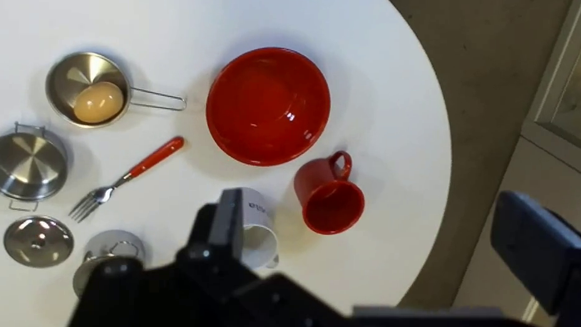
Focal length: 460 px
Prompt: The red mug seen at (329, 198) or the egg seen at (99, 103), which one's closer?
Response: The egg

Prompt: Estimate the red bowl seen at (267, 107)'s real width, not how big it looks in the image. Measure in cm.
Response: 16.1 centimeters

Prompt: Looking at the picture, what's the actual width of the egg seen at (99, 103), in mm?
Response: 64 millimeters

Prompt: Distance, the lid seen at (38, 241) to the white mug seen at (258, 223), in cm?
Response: 32.5 centimeters

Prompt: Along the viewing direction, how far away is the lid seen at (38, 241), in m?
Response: 0.668 meters

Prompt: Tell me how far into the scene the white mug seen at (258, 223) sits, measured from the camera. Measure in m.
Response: 0.627 meters

